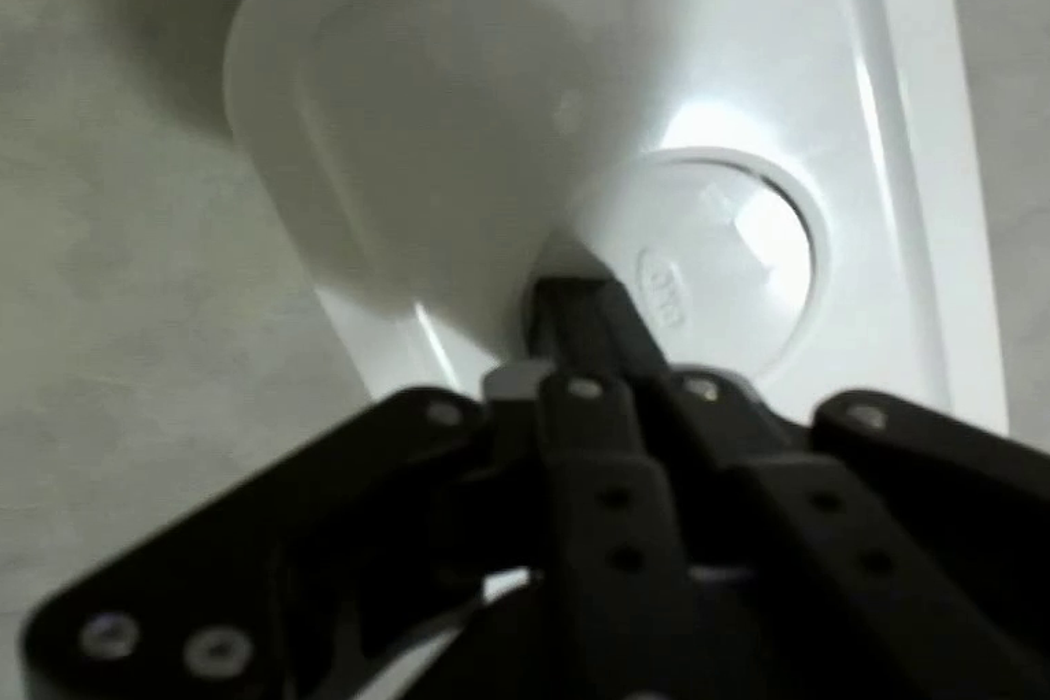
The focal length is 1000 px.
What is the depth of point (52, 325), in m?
0.350
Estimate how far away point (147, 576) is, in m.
0.092
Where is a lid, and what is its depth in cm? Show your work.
Location: (600, 59)
Edges: (259, 172), (961, 72)
Span in the image = √((961 - 259)² + (172 - 72)²) = 709 px
Physical span ≈ 11.2 cm
Depth = focal length · physical span / span in the image = 1000 · 11.2 / 709 = 15.8 cm
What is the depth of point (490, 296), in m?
0.173
